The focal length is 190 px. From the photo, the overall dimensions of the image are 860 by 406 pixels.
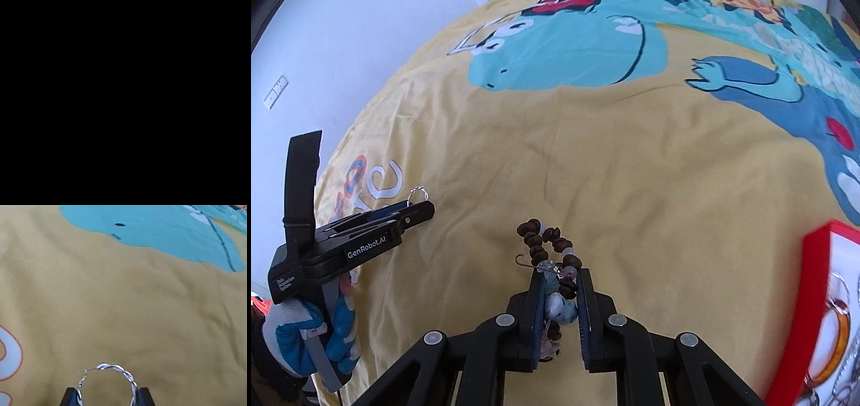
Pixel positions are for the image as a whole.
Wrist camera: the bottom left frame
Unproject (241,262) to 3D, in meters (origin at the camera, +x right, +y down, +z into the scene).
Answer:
(0.199, -0.083, 0.277)

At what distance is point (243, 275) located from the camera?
0.241 metres

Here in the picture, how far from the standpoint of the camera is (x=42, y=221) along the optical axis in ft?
0.739

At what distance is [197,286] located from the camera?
199mm

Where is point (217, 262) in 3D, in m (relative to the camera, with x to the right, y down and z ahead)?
(0.133, -0.067, 0.248)

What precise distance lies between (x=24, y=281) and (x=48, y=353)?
7.5 cm

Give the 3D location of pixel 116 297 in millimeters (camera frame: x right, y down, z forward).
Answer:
(-6, -7, 168)

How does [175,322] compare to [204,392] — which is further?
[175,322]

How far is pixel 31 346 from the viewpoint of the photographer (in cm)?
12.5

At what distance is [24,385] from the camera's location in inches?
4.22

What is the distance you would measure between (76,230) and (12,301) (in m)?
0.123

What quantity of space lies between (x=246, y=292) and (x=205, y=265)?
67 mm

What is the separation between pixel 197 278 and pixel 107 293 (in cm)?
10.9

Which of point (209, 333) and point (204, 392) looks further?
point (209, 333)

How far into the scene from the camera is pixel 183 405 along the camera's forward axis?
0.127 metres

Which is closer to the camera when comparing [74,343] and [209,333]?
[74,343]

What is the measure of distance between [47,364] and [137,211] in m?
0.270

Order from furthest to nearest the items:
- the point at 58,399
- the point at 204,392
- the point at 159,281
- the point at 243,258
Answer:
the point at 243,258 → the point at 159,281 → the point at 204,392 → the point at 58,399

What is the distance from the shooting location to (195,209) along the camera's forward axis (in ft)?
1.218

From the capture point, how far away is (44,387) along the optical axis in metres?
0.111

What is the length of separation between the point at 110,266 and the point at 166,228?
138mm

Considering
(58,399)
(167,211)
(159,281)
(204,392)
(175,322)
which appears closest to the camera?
(58,399)

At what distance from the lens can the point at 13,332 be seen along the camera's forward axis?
0.127 meters
